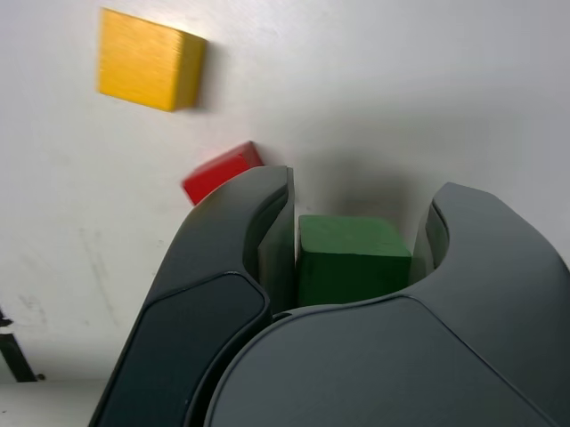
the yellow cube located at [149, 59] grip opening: 4 centimetres
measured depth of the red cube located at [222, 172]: 20 centimetres
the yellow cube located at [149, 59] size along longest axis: 6 centimetres
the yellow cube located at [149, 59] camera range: 17 centimetres
